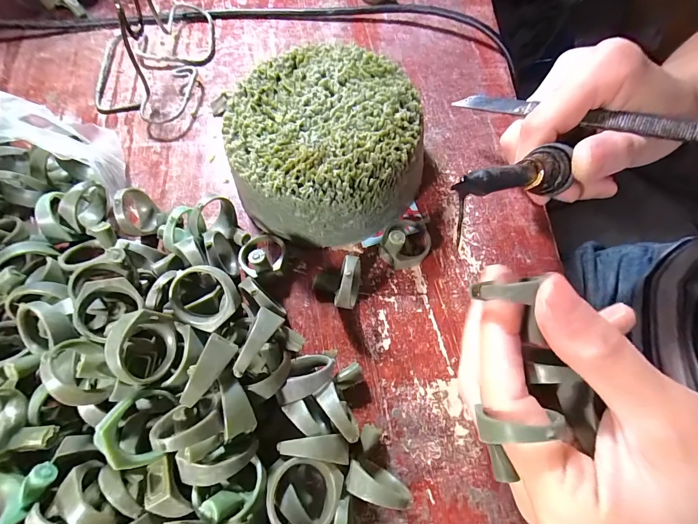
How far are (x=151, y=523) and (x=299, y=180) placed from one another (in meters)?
0.148

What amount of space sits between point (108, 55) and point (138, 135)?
7.9 centimetres

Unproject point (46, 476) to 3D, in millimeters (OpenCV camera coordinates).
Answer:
(-113, 80, 124)

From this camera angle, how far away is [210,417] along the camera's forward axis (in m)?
0.120

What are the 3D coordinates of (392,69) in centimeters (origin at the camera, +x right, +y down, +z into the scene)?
(2.3, -10.1, 17.4)

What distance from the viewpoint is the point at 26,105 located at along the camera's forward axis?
185mm

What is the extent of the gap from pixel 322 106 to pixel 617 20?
1355 millimetres

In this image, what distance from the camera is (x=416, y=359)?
164 millimetres

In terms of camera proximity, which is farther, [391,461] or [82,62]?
[82,62]

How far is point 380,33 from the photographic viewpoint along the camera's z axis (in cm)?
24.7

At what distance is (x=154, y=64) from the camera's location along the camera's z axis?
0.786 feet

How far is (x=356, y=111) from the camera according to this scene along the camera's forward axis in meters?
0.163

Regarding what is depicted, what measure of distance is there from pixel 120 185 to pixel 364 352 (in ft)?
0.558

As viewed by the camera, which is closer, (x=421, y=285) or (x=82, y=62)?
(x=421, y=285)

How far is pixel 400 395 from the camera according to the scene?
158 millimetres

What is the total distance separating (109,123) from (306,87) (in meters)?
0.150

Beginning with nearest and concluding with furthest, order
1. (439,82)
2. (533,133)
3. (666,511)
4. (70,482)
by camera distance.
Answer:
(666,511)
(70,482)
(533,133)
(439,82)

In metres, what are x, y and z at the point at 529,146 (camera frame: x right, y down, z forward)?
(0.089, -0.057, 0.163)

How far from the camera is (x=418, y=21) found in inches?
9.85

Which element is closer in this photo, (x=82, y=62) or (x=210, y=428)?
(x=210, y=428)

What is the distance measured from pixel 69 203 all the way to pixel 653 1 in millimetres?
1515

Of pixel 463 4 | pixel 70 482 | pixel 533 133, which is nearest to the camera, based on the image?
pixel 70 482

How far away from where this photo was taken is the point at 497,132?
21.1 centimetres
